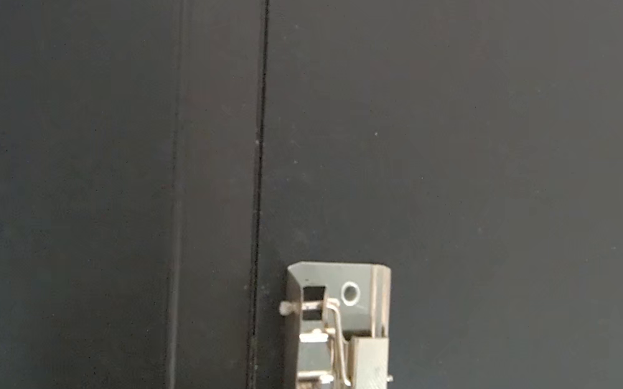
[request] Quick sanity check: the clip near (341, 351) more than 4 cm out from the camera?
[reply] Yes
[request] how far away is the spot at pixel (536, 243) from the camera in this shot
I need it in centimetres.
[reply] 12.8 cm
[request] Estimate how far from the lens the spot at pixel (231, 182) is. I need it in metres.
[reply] 0.091 m
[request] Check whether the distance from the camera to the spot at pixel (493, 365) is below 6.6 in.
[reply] Yes
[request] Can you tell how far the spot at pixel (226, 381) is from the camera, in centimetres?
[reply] 8.5 cm
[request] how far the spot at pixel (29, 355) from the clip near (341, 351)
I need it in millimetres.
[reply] 61 mm
